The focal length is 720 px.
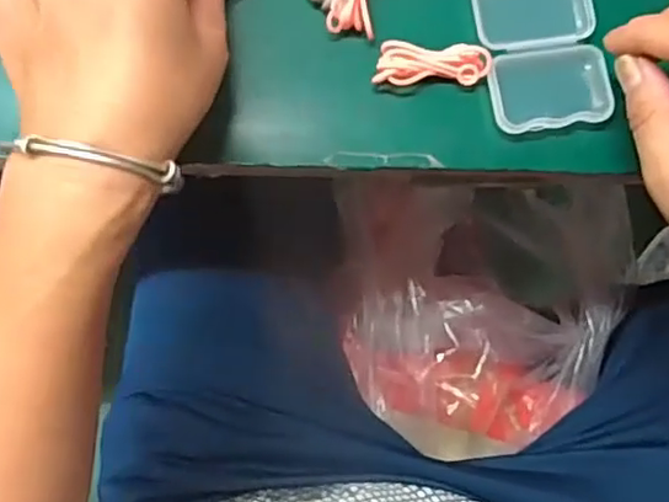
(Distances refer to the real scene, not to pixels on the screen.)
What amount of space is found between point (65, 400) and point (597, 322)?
0.415 meters

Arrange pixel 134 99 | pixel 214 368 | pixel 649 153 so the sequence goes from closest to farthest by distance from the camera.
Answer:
pixel 134 99 → pixel 649 153 → pixel 214 368

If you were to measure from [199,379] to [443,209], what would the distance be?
38.8 cm

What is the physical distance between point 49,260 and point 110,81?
0.210 ft

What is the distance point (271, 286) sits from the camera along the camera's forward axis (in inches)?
20.24

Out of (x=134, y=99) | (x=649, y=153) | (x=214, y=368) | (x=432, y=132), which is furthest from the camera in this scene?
(x=214, y=368)

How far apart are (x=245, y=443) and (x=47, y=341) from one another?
0.692ft

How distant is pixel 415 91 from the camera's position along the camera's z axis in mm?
329

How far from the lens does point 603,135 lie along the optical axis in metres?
0.329

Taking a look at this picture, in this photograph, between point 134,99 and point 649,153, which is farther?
point 649,153

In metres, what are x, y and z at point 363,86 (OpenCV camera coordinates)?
(0.014, -0.074, 0.327)

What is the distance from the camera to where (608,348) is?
0.567 metres

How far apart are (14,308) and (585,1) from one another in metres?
0.278

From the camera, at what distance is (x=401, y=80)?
0.319 m

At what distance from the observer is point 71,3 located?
0.803 ft

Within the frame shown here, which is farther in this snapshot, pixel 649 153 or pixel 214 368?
pixel 214 368

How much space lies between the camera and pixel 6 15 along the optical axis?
25.4cm

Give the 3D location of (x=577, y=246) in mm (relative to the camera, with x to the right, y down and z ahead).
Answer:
(207, -3, 605)

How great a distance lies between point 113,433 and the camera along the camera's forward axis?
452 millimetres

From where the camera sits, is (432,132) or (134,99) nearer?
(134,99)

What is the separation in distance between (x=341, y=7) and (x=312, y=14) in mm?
18

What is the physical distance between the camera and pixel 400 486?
1.334 ft

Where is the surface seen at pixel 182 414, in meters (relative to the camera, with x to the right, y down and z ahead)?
(-0.091, 0.099, 0.436)
